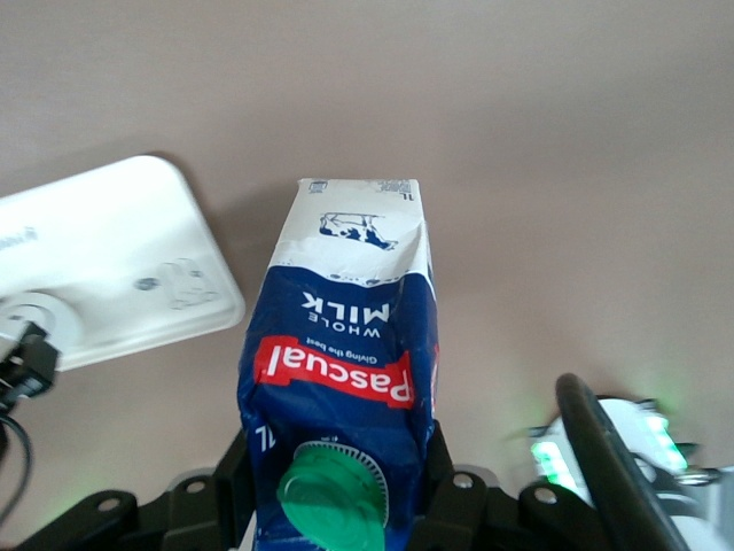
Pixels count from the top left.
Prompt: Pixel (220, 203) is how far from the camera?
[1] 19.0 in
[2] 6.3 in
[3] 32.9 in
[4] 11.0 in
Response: [1] 19.0 in

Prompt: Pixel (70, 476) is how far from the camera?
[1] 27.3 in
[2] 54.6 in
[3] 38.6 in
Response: [1] 27.3 in

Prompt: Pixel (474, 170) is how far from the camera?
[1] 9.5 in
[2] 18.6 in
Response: [2] 18.6 in

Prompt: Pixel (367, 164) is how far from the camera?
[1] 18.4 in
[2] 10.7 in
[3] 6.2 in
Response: [1] 18.4 in

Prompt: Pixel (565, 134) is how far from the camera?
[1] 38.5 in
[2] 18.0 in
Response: [2] 18.0 in

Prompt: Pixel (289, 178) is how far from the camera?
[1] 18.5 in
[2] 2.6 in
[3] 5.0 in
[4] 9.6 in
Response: [1] 18.5 in

